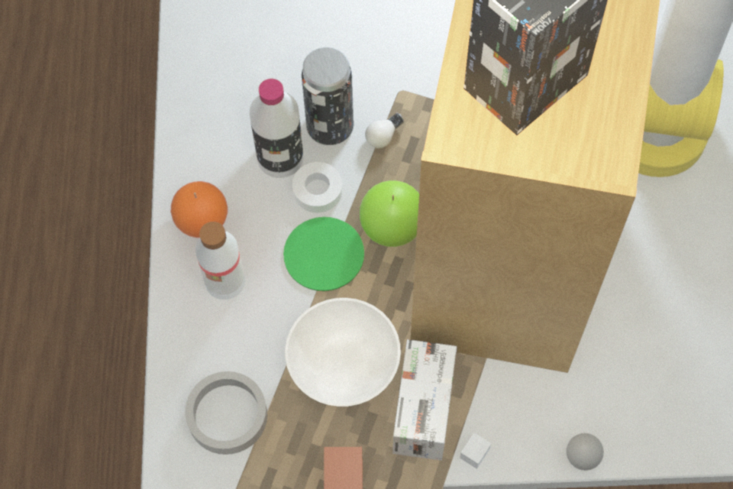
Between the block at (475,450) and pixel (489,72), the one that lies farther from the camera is the block at (475,450).
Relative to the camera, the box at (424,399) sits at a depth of 1.48 m.
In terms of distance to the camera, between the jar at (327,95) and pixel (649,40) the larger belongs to the jar at (327,95).
